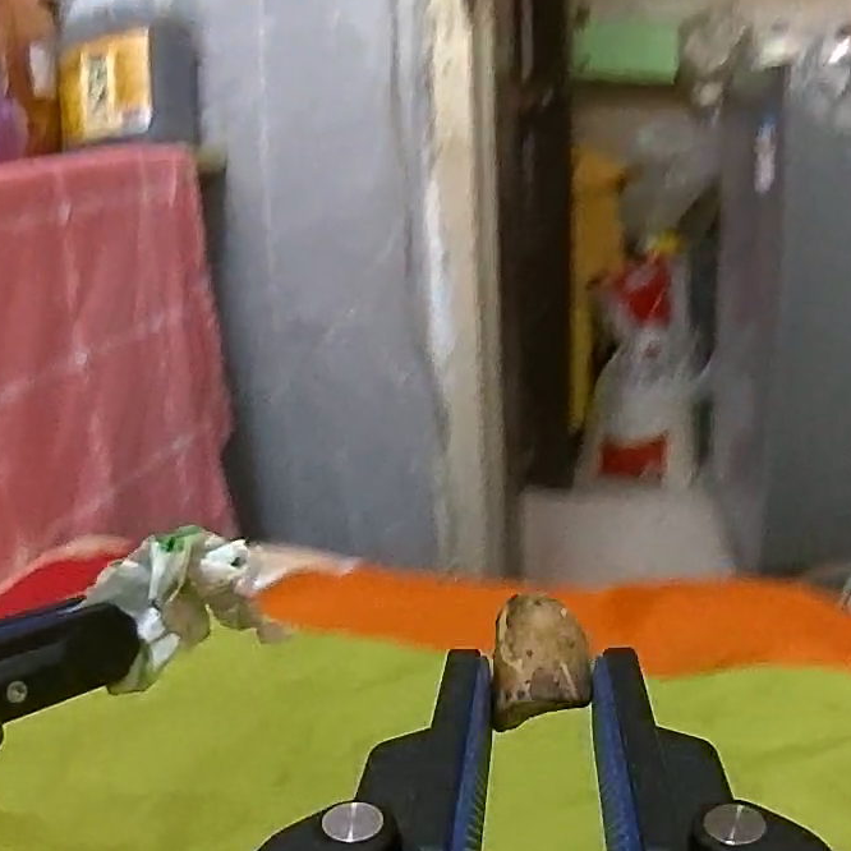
Sliding the wrapper over to the large oil jug would move it in the image in this vertical direction: up.
Pushing the red-and-white sack to the small brown nutshell-like scrap moves it, in depth from the camera, closer
the way the wrapper has to move sideways to be horizontally centred in the shot: right.
Relative to the large oil jug, the red-and-white sack in camera depth is farther.
In image terms, the vertical direction the small brown nutshell-like scrap must move to reach the large oil jug is up.
toward the red-and-white sack, the camera-relative depth direction for the wrapper: farther
